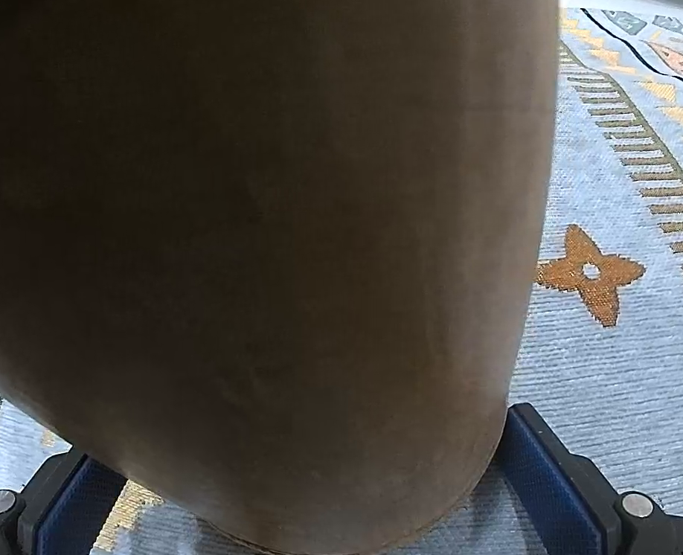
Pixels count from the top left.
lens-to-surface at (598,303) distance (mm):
139
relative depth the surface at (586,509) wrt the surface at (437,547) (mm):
-29
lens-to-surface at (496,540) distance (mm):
99
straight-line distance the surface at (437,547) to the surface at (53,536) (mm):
88
